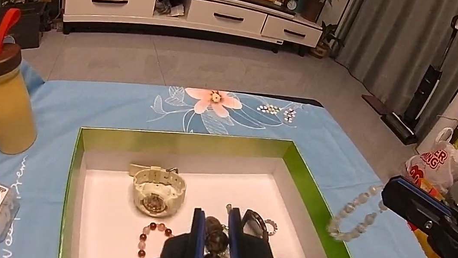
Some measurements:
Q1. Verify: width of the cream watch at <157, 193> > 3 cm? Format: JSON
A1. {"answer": true}

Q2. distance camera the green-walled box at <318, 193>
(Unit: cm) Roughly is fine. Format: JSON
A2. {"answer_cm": 30}

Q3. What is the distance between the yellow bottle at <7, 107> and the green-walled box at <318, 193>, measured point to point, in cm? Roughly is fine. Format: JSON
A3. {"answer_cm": 40}

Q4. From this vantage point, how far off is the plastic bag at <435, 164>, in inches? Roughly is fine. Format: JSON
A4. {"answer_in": 34}

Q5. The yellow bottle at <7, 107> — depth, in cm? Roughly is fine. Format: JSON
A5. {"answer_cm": 25}

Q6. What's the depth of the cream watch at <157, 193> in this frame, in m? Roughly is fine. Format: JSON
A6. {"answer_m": 0.28}

